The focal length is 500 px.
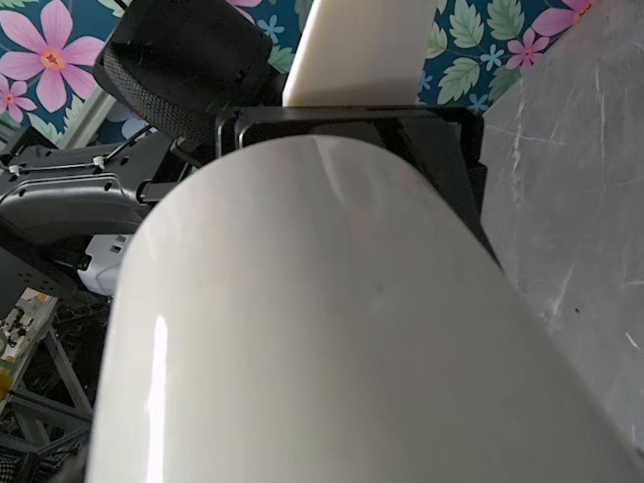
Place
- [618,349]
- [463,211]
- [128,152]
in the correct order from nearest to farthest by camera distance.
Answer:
[463,211] < [128,152] < [618,349]

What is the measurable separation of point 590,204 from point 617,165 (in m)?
0.043

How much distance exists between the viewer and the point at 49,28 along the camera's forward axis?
639 mm

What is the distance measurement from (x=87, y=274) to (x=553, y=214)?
432 millimetres

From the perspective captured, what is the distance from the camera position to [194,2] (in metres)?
0.212

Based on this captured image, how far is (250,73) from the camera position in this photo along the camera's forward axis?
22.5 centimetres

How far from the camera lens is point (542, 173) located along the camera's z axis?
51.5 centimetres

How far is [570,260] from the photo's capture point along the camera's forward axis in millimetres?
444

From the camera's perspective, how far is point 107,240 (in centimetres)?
45.6

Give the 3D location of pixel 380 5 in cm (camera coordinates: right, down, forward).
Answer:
(1.9, -7.0, 15.2)

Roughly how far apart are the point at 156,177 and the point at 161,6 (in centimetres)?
12.4

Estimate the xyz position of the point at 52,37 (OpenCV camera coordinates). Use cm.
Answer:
(-34.3, -24.7, 64.5)

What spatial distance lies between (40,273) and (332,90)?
360 mm

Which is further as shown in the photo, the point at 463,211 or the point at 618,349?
the point at 618,349

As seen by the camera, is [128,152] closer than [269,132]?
No

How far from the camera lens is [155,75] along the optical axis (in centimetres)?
21.4

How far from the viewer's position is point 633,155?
43.7 cm

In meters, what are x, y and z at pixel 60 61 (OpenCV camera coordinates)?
(-0.340, -0.224, 0.663)

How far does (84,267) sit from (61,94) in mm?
348

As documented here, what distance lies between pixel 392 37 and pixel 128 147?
0.234m

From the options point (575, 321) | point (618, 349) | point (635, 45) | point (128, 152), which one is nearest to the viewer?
point (128, 152)

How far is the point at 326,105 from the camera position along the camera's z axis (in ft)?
0.580

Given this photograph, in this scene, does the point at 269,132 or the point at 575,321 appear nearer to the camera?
the point at 269,132
